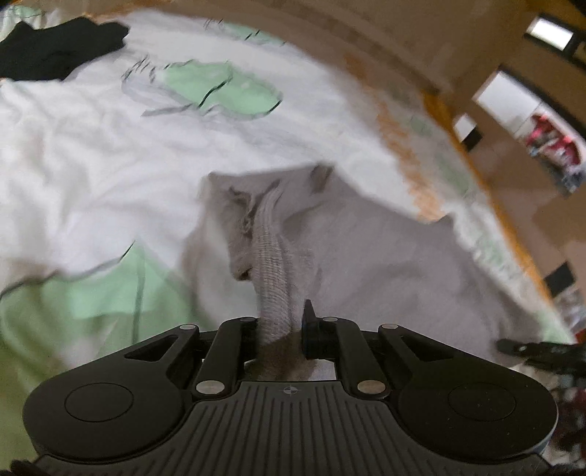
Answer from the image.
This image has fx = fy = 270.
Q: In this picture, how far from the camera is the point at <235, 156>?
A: Its depth is about 29.3 centimetres.
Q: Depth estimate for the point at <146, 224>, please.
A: Depth: 19.7 centimetres.
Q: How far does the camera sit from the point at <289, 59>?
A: Approximately 58.3 centimetres.
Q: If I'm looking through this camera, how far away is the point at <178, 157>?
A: Close to 25.3 centimetres.
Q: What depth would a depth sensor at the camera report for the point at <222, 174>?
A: Roughly 26.3 centimetres from the viewpoint.
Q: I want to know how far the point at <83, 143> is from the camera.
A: The point at <83, 143> sits about 20.2 centimetres away.
